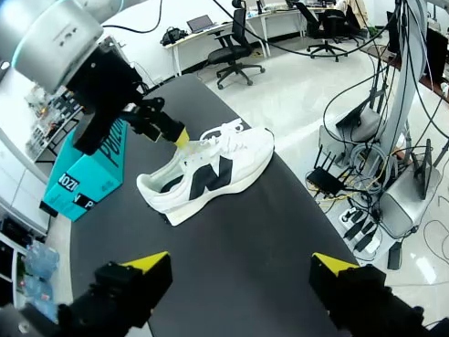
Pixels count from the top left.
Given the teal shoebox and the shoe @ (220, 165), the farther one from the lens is the teal shoebox.
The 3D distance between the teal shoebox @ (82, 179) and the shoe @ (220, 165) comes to 42 centimeters.
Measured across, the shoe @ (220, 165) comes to 12 centimeters.
